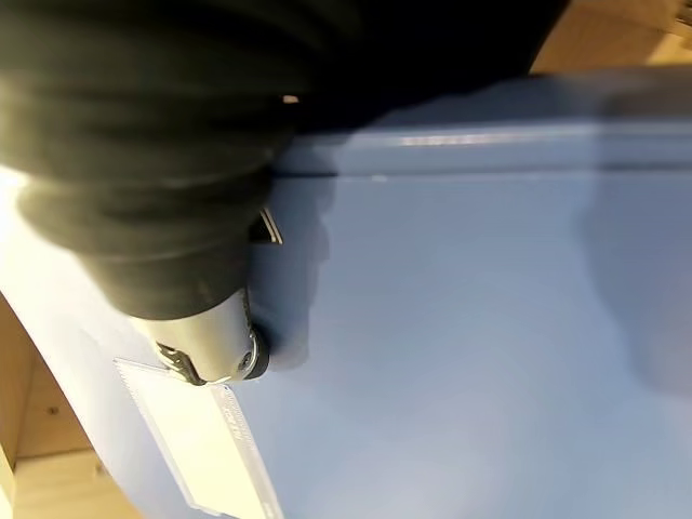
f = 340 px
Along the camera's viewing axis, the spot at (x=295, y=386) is 105 millimetres out.
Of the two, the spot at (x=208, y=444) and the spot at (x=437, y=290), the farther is the spot at (x=208, y=444).
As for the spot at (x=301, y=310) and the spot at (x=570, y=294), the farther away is the spot at (x=301, y=310).
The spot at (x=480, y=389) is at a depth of 83 millimetres.
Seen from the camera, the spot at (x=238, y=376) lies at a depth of 92 millimetres.
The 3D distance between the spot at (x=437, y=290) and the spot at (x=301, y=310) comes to 36 millimetres.
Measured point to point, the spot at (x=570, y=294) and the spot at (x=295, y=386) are 75 millimetres apart.
